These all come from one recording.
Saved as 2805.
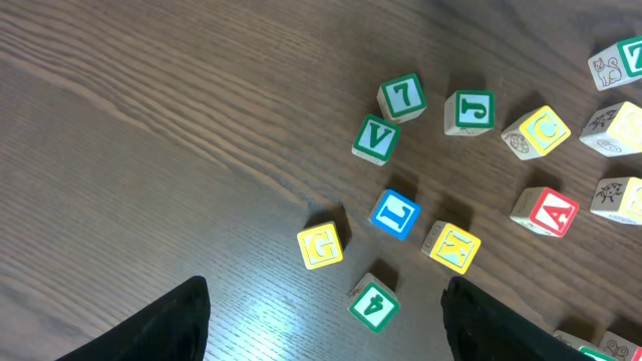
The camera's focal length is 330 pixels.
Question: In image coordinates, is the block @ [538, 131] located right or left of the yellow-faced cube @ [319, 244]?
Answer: Right

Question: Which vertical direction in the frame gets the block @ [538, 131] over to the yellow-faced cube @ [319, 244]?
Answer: Down

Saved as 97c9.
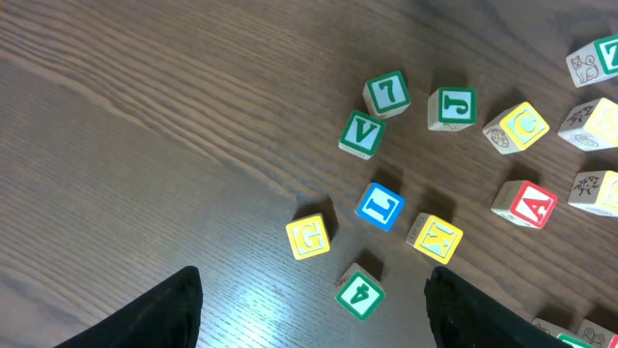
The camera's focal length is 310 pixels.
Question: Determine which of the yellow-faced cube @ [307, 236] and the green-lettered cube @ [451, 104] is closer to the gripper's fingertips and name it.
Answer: The yellow-faced cube

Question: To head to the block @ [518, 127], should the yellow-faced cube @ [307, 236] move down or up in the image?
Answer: Up

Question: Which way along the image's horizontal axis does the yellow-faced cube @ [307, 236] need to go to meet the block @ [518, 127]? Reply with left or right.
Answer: Right

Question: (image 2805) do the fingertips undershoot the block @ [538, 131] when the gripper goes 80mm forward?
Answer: Yes

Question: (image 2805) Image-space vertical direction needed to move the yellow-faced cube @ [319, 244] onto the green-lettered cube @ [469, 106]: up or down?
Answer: Up

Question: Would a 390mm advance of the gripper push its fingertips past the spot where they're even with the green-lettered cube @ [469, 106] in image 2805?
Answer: Yes

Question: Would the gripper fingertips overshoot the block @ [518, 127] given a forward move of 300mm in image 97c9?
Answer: Yes

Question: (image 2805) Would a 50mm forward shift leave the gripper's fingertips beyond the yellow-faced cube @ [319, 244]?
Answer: No

